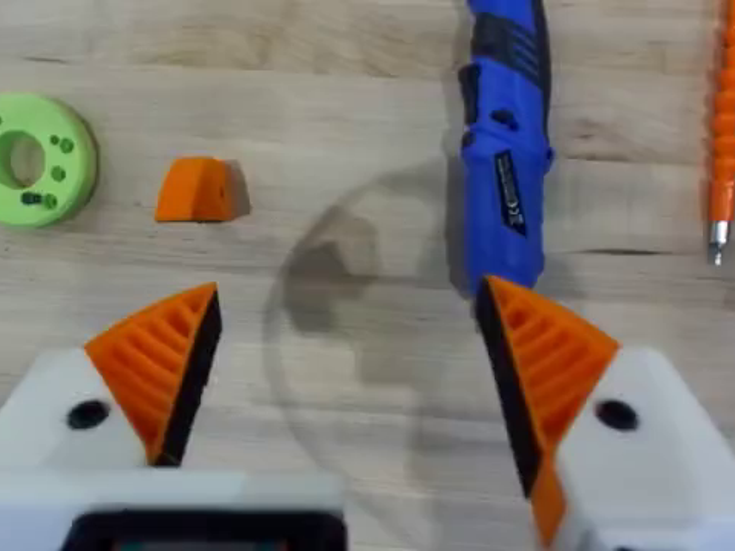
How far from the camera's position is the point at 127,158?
373mm

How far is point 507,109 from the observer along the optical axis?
33.4 centimetres

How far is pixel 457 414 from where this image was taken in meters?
0.389

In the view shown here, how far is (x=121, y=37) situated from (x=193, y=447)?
286mm

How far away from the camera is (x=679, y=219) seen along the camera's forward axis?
0.379 metres

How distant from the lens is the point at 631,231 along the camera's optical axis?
379mm

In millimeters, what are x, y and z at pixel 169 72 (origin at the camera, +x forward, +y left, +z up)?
(368, 134, 137)

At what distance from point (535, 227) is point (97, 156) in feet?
0.954

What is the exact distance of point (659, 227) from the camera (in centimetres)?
37.9

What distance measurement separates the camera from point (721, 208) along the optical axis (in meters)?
0.367

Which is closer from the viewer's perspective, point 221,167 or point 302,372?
point 221,167

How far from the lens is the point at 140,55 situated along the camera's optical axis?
0.367 metres

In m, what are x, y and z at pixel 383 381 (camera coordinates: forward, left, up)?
(0.387, -0.011, -0.073)

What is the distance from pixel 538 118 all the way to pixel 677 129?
0.107m

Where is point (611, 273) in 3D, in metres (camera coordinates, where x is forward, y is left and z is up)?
(0.382, -0.161, 0.002)

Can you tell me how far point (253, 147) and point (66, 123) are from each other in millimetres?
121

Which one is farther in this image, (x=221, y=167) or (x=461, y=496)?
(x=461, y=496)

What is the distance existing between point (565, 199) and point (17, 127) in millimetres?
362

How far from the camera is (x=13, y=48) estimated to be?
1.202 ft

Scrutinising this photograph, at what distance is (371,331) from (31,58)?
29.7 cm
